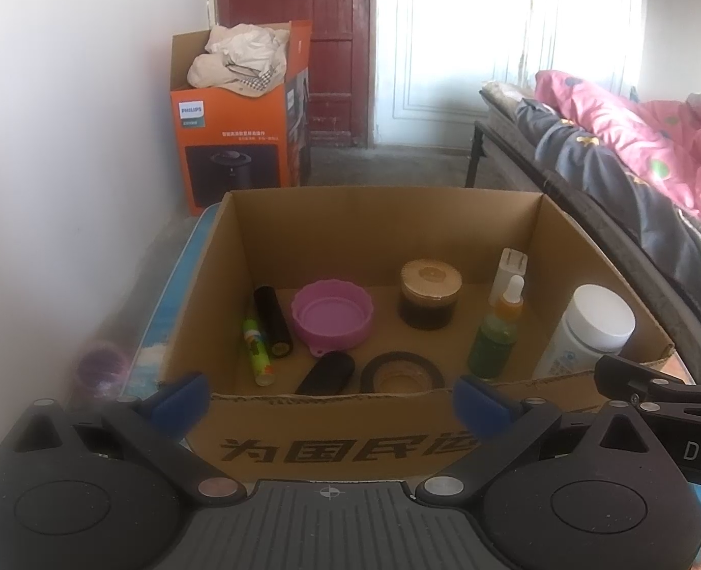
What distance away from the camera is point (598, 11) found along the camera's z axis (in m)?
1.355

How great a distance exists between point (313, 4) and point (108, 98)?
1.170 m

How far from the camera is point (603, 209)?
586 millimetres

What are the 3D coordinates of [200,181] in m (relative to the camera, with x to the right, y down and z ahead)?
(-0.553, -0.387, 1.305)

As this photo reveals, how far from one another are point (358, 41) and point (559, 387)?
1906 mm

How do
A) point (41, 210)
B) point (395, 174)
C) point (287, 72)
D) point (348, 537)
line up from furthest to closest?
point (395, 174), point (287, 72), point (41, 210), point (348, 537)

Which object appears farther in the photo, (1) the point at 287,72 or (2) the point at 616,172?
(1) the point at 287,72

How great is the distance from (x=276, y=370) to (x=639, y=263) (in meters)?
0.535

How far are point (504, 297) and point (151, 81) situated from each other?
4.422ft

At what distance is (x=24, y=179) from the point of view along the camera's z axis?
1.857 ft

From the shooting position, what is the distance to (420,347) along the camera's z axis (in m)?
0.331

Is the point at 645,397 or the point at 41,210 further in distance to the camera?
the point at 41,210

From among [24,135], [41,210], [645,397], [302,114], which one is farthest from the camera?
[302,114]

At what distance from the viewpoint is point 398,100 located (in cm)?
181.9

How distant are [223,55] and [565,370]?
1341 mm

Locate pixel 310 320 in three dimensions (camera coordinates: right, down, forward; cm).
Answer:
(-3.5, 3.1, 33.2)

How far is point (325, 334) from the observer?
31.0 cm

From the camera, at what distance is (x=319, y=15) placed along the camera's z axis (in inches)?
59.85

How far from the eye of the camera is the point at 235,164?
4.106 ft

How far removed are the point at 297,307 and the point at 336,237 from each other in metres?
0.074

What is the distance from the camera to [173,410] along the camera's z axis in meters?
0.101

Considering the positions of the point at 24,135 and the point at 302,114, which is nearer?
the point at 24,135

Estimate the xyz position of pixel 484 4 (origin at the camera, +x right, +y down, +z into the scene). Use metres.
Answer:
(0.689, -1.396, 1.444)
